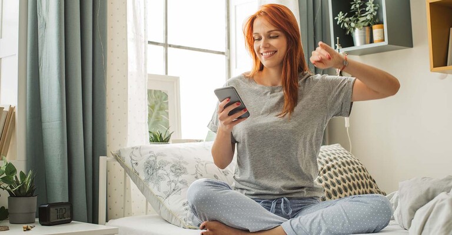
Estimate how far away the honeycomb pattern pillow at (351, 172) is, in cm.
235.9
